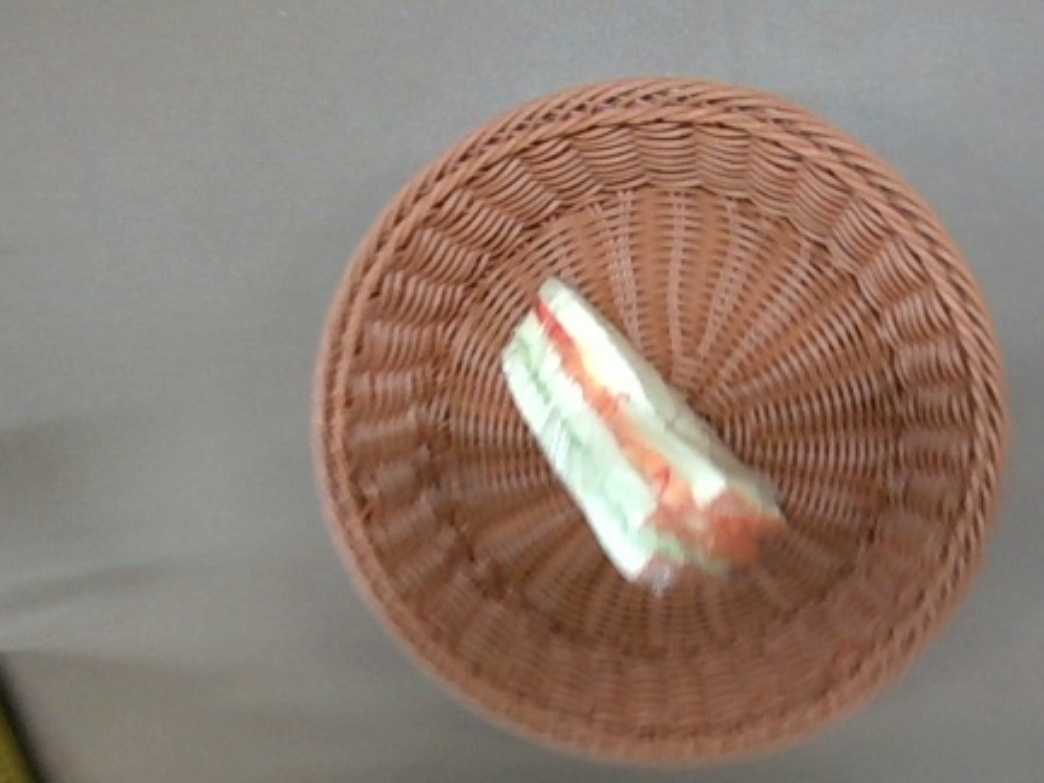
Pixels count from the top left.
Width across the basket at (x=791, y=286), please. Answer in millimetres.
288
